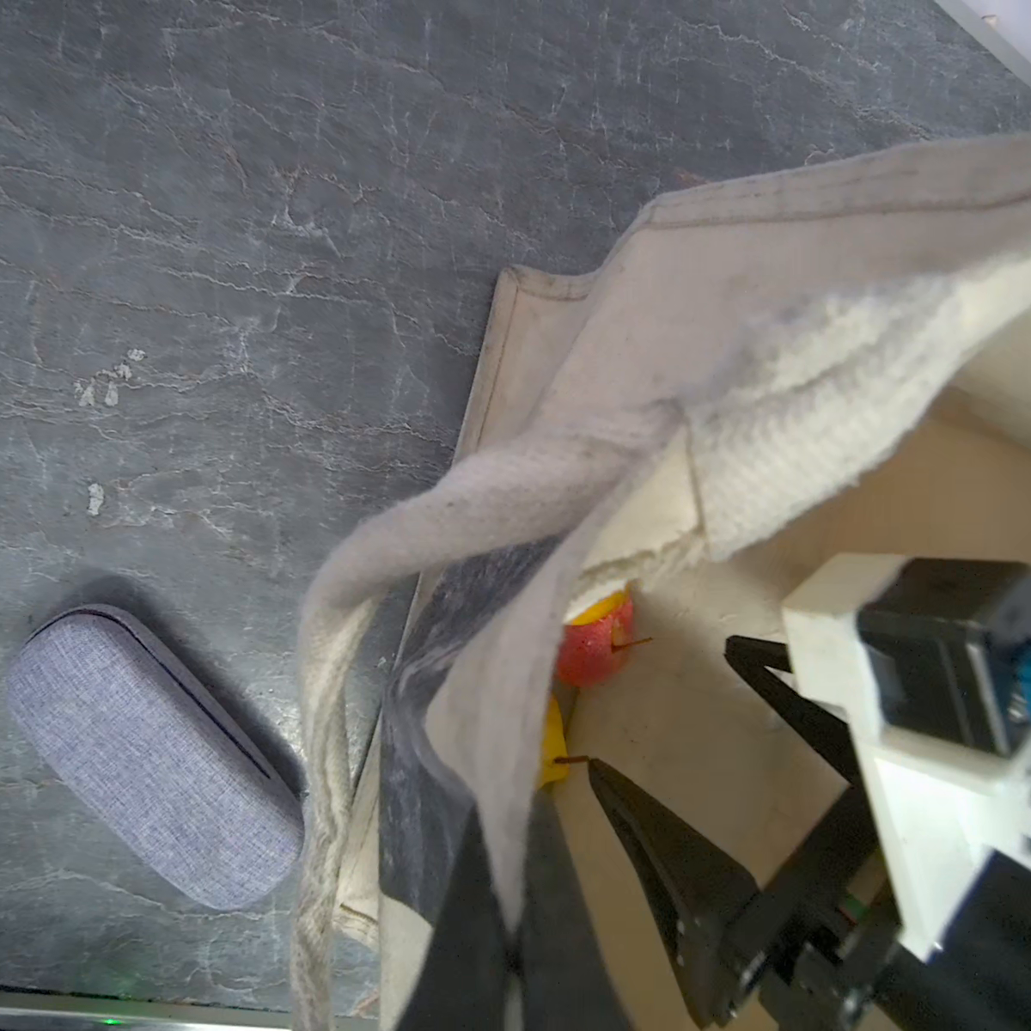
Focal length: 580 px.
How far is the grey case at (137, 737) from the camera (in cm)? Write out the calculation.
Real size ≈ 15.8 cm
Edges: (39, 631), (274, 886)
Apparent size = sqrt((274 - 39)^2 + (886 - 631)^2) = 347 px
Distance = focal length * real size / apparent size = 580 * 15.8 / 347 = 26.4 cm
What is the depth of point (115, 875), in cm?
29.6
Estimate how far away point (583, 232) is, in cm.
34.1
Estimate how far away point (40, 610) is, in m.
0.278
